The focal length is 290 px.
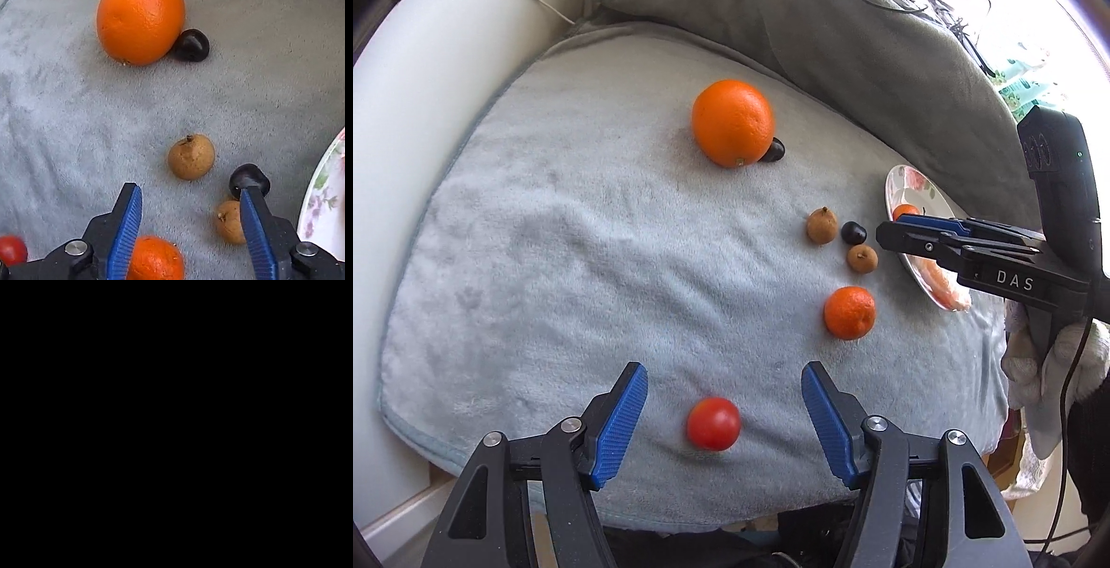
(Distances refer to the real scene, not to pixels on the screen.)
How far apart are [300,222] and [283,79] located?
0.100 meters

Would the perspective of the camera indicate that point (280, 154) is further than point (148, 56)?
No

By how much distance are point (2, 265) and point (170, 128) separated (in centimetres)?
15.0

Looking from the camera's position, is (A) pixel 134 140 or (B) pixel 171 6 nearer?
(B) pixel 171 6

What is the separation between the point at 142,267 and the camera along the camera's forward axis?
0.498ft

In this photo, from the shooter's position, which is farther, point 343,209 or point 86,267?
point 343,209

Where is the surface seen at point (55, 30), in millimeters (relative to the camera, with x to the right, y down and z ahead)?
(-118, -107, 261)

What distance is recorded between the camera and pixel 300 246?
0.252 ft

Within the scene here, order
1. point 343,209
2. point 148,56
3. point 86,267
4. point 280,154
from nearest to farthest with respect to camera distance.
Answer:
point 86,267
point 343,209
point 280,154
point 148,56

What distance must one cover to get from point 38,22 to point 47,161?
6.14 inches

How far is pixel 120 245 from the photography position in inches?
3.40

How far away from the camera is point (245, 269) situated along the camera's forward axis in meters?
0.166

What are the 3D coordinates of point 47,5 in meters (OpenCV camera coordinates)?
(-0.139, -0.145, 0.277)

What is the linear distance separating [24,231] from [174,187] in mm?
134

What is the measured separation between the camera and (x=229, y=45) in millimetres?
207

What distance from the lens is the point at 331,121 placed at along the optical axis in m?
0.173

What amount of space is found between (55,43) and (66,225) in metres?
0.167

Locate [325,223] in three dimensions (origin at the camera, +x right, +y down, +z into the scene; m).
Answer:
(0.084, 0.048, 0.142)

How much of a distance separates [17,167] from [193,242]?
163mm

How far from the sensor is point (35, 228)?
0.211 metres

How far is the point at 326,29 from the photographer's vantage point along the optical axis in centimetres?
18.8

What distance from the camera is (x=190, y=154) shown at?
0.564ft

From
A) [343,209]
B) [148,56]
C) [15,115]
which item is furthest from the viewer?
[15,115]
